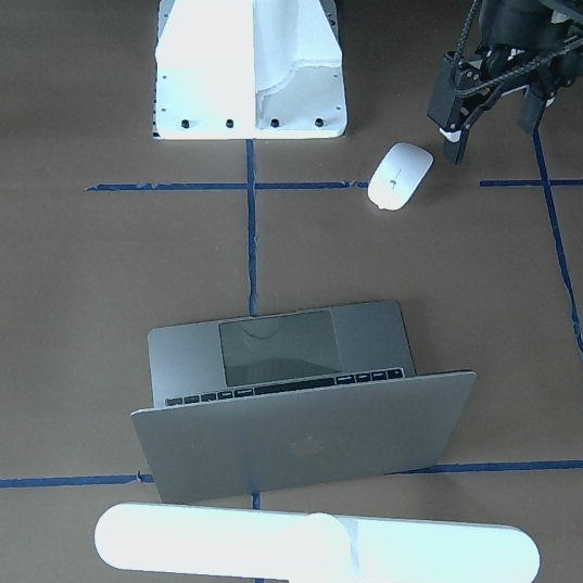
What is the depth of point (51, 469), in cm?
82.9
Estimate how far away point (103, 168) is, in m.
1.005
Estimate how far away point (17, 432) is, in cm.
84.5
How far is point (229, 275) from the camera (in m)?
0.935
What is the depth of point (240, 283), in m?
0.934
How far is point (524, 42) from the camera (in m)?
0.583
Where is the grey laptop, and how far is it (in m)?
(258, 405), 0.652 m
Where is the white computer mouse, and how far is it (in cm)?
(400, 173), 98.6 cm
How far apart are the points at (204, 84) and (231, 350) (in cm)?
41.2
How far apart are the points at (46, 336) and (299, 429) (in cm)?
37.3
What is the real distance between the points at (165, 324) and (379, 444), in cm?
31.9
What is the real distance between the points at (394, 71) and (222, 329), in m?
0.494
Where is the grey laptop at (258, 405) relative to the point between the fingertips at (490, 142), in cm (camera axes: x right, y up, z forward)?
-21.3, -24.5, -5.0
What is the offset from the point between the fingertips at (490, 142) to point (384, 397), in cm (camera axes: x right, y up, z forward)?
-10.2, -23.8, -3.4
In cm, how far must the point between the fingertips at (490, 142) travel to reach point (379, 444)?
30.7
